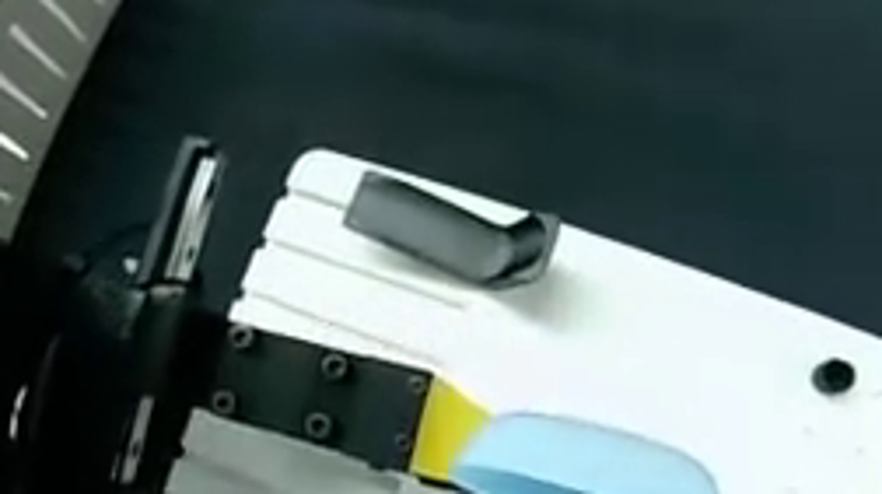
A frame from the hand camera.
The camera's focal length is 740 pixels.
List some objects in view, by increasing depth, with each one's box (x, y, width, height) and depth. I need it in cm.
black plastic part: [192, 326, 238, 143], 14.1 cm
black plastic part: [346, 172, 214, 119], 22.5 cm

